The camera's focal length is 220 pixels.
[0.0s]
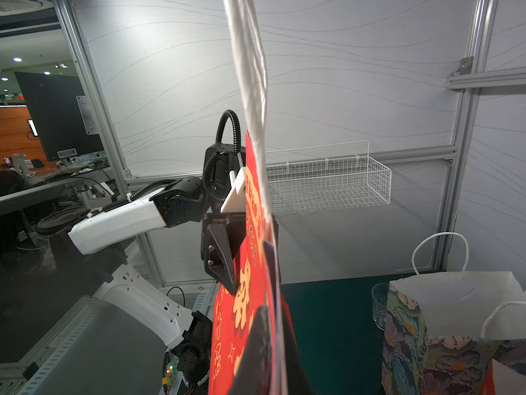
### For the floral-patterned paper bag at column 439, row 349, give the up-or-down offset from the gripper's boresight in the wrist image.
down: 235 millimeters

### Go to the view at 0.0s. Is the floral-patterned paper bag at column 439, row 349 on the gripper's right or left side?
right

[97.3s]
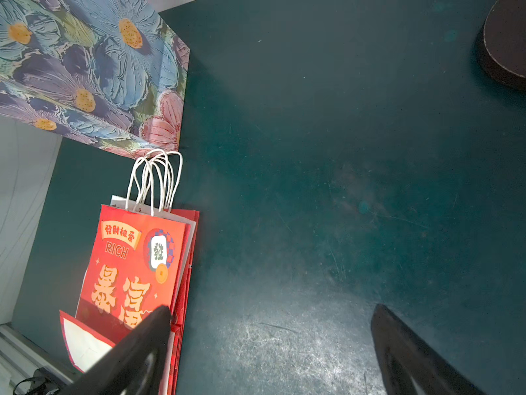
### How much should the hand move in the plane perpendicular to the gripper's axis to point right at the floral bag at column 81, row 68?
left: 236 millimeters, up: 93 millimeters

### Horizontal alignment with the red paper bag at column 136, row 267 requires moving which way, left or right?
left

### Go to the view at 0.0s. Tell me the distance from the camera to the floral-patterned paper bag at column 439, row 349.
311 millimeters

